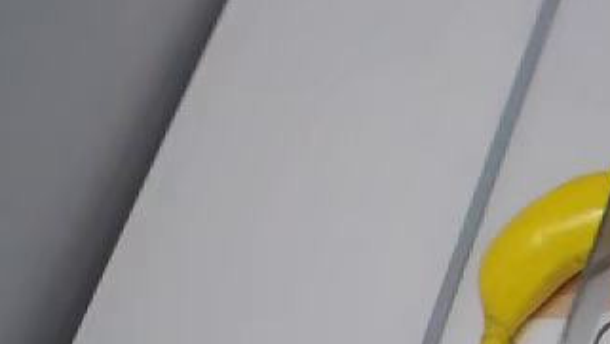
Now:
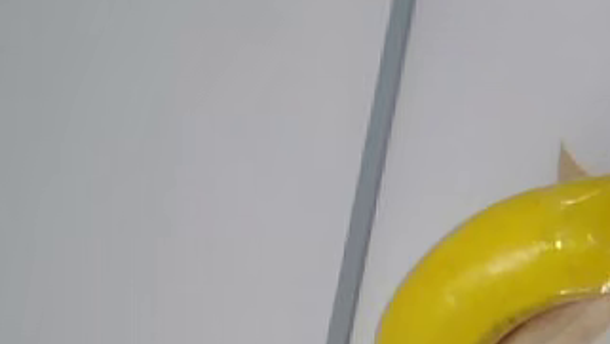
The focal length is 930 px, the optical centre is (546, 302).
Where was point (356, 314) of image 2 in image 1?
[469, 259]
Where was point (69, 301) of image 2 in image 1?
[266, 233]
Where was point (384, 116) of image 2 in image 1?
[509, 121]
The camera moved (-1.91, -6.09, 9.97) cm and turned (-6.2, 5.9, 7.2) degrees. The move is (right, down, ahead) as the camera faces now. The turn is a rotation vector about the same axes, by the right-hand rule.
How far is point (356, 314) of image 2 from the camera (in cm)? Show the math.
In image 1: (469, 259)
Lens distortion: small
Without the rotation = (469, 259) rotated by (6.2, -5.9, -7.2) degrees = (359, 172)
Parallax in y = 172 - 314 = -142 px
Pixels from centre = 172 - 302 = -130 px
Depth = (focal length * move down - pixels from centre * move ahead) / parallax = (930 * (-6.09) - (-130) * 9.97) / (-142) = (-5663.7 - (-1296.1)) / (-142) = -4367.6 / (-142) = 30.8 cm
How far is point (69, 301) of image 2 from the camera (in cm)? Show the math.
In image 1: (266, 233)
Lens distortion: small
Without the rotation = (266, 233) rotated by (6.2, -5.9, -7.2) degrees = (140, 170)
Parallax in y = 170 - 301 = -131 px
Pixels from centre = 170 - 302 = -132 px
Depth = (focal length * move down - pixels from centre * move ahead) / parallax = (930 * (-6.09) - (-132) * 9.97) / (-131) = (-5663.7 - (-1316.04)) / (-131) = -4347.66 / (-131) = 33.2 cm
